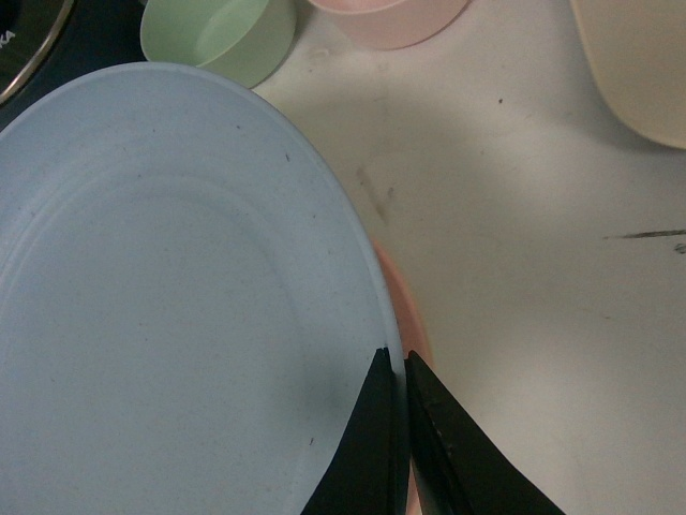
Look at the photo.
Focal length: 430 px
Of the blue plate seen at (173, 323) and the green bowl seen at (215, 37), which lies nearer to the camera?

the blue plate

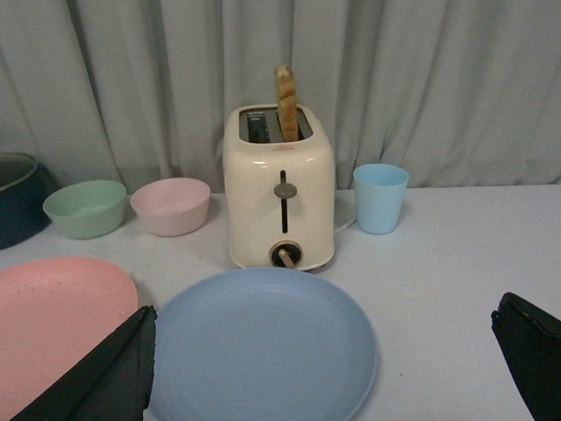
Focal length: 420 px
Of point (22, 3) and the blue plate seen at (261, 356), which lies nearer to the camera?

the blue plate seen at (261, 356)

